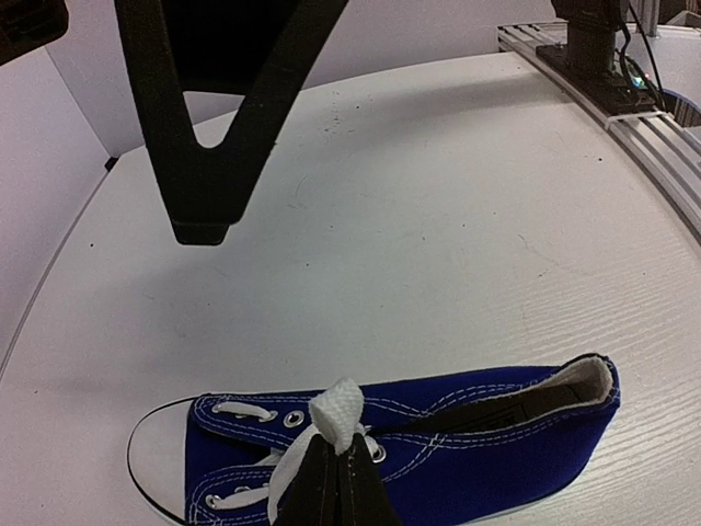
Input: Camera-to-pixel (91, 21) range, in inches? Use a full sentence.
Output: Pixel (91, 21) lies at roughly 17.1 inches from the camera.
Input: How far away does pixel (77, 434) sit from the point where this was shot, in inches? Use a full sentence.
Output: Pixel (77, 434) appears at a camera distance of 9.0 inches.
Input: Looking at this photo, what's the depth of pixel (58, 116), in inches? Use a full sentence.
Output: The estimated depth of pixel (58, 116) from the camera is 19.4 inches.
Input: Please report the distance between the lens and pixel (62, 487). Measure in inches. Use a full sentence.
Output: Looking through the camera, pixel (62, 487) is about 7.8 inches away.
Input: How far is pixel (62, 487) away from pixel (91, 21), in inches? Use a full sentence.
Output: The direct distance between pixel (62, 487) and pixel (91, 21) works out to 25.5 inches.
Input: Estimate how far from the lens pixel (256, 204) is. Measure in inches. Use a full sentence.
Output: The distance between the camera and pixel (256, 204) comes out to 14.2 inches.
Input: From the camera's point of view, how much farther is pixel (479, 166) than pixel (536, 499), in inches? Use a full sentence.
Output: The difference in camera distance, pixel (479, 166) minus pixel (536, 499), is 7.5 inches.
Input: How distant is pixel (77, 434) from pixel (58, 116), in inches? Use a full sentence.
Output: The actual distance between pixel (58, 116) and pixel (77, 434) is close to 21.6 inches.
